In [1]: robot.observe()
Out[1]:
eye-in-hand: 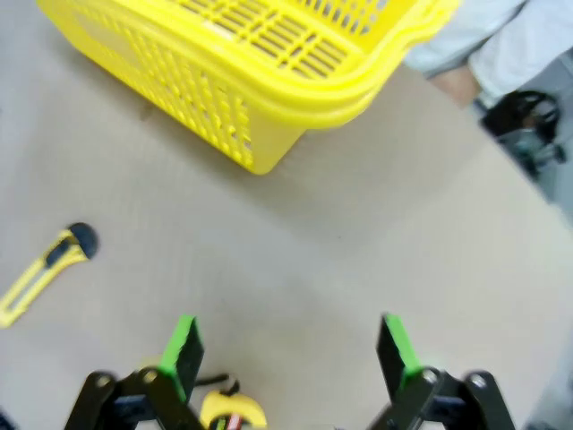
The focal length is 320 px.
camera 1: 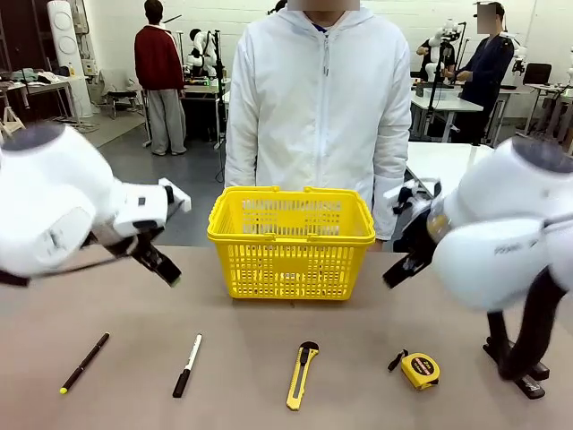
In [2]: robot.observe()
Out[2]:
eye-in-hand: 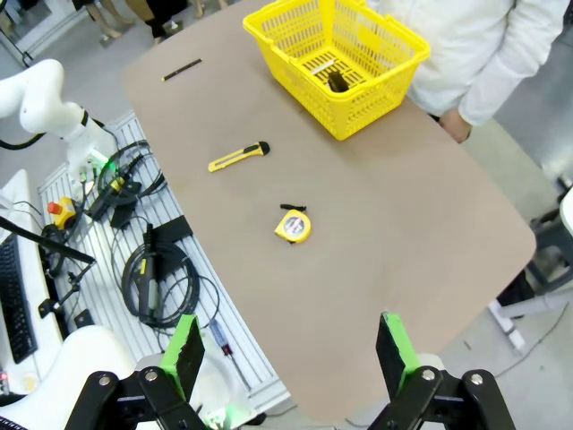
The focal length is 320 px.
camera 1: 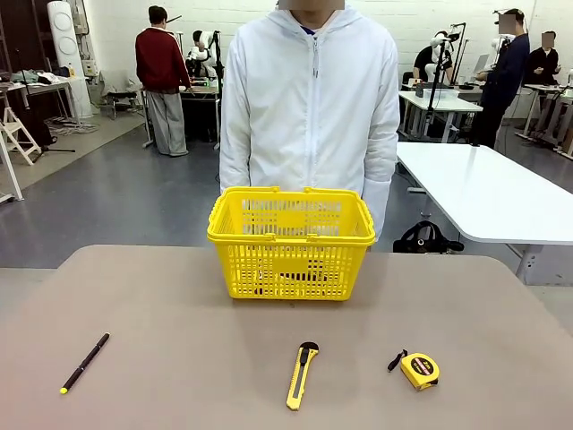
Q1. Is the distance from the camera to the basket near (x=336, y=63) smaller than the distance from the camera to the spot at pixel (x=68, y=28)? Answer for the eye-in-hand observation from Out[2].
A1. yes

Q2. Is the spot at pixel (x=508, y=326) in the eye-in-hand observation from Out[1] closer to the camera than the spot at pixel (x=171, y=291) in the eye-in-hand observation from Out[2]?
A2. yes

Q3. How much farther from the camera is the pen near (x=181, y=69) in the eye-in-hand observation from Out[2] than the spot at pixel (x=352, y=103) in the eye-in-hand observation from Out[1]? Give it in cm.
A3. 76.5 centimeters

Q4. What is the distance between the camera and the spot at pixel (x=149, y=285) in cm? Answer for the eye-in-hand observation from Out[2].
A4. approx. 74.2 centimeters

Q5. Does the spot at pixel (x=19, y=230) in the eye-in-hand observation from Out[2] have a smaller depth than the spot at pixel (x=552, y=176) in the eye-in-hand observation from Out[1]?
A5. yes

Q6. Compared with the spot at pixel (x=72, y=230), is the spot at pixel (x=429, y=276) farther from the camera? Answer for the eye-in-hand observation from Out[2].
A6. no

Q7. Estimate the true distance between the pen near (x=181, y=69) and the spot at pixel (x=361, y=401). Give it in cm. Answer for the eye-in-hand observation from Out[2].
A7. approx. 96.1 centimeters

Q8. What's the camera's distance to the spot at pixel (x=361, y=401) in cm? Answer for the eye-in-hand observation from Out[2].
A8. approx. 50.7 centimeters

